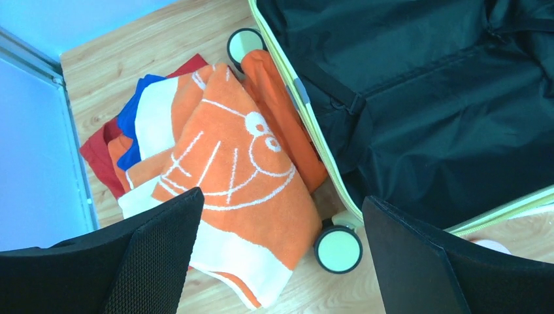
Taking x to grow rightward, would the offset dx = x_object - x_centre for the blue cloth at (129,158) be positive or negative?
=> negative
To centre the red garment at (95,153), which direction would be productive to pan, left or right?
=> left
With columns numbered from the right edge, is the column shift that would bring the blue cloth at (129,158) to the centre negative or positive?
=> negative
